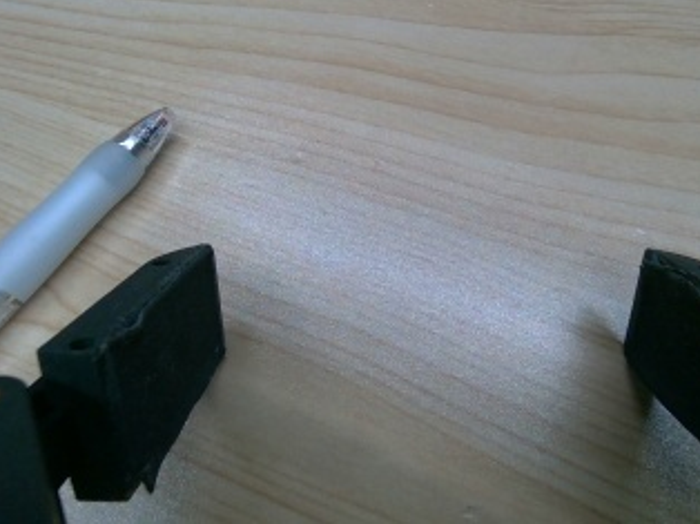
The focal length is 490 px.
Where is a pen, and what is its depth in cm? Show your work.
Pixel: (47, 244)
Edges: (11, 231), (52, 272)
Span in pixels = sqrt((52 - 11)**2 + (272 - 231)**2) = 58 px
Real span ~ 1.1 cm
Depth = focal length * real span / span in pixels = 490 * 1.1 / 58 = 9.3 cm
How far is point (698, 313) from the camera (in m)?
0.07
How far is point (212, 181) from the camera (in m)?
0.12
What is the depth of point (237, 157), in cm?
12.2
